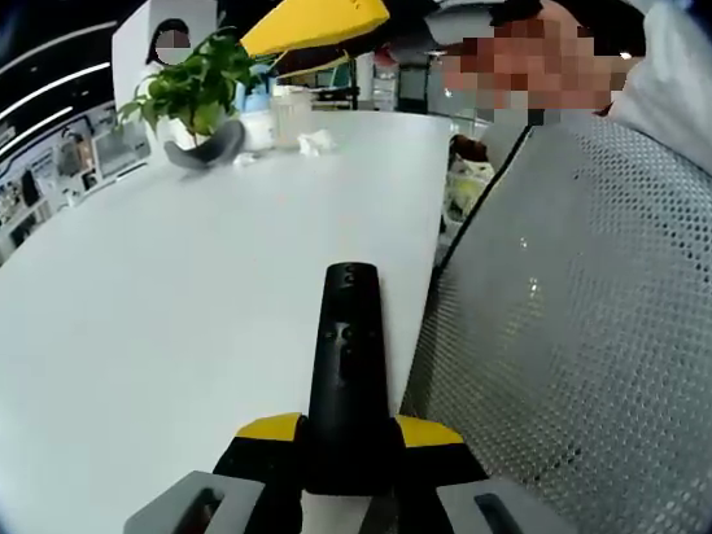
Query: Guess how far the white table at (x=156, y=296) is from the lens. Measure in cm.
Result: Around 18.9cm.
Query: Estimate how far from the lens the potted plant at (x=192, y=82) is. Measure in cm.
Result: Around 38.7cm.
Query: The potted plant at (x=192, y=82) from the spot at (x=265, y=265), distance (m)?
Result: Around 0.483m.
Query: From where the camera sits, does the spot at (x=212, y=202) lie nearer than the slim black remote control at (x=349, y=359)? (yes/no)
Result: No.
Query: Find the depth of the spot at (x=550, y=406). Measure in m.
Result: Around 0.078m.
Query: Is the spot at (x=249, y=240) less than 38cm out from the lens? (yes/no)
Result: Yes.
